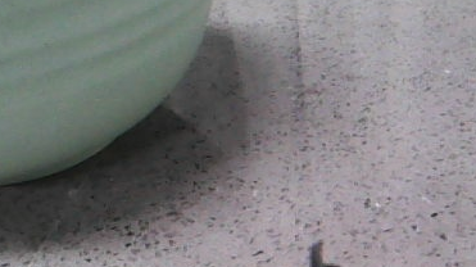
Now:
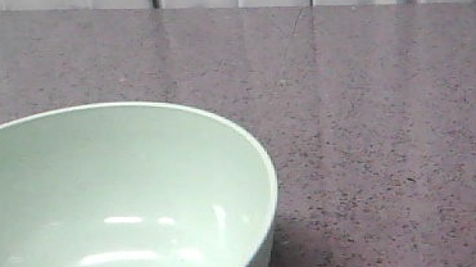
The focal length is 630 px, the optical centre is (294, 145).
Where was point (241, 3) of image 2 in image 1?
out of view
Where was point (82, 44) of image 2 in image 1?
out of view
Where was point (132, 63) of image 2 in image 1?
out of view
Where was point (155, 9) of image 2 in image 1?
out of view
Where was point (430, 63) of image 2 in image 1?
out of view
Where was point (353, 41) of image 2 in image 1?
out of view
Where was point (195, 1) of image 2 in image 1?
out of view
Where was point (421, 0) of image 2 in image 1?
out of view
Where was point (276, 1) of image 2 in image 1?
out of view
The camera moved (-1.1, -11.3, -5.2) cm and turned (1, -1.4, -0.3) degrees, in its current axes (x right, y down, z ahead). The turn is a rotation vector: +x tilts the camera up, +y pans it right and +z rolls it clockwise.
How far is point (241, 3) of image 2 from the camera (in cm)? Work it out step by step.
In image 1: out of view, so can't triangulate
Depth by eye: about 78.6 cm
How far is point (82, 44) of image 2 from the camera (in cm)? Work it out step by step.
In image 1: out of view, so can't triangulate
Depth by eye: about 71.3 cm
